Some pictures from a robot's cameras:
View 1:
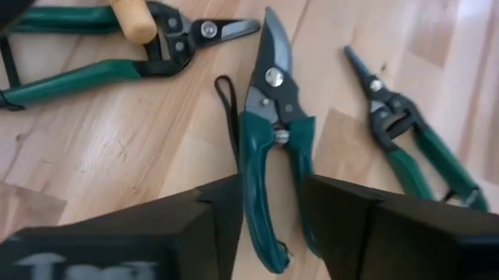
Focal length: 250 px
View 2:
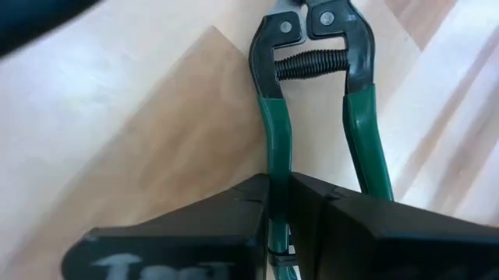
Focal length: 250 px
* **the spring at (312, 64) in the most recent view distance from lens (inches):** 3.7
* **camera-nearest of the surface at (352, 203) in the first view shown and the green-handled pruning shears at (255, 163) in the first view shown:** surface at (352, 203) in the first view shown
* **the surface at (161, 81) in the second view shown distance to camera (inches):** 3.9
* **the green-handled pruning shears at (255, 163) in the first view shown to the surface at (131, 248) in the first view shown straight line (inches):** 4.4
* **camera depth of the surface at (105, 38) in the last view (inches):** 3.6
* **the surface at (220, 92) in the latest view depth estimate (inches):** 4.2
